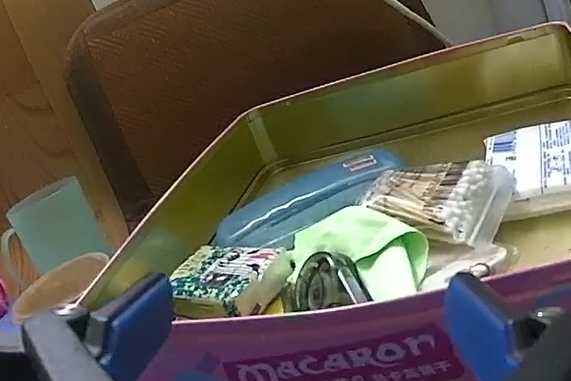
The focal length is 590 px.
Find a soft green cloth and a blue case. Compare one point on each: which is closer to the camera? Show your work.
Soft green cloth: pixel (386, 249), depth ~ 30.6 cm
Blue case: pixel (307, 199), depth ~ 41.2 cm
Depths: 30.6 < 41.2
Answer: soft green cloth
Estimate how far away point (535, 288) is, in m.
0.197
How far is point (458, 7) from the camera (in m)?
0.656
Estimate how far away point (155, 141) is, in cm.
59.2
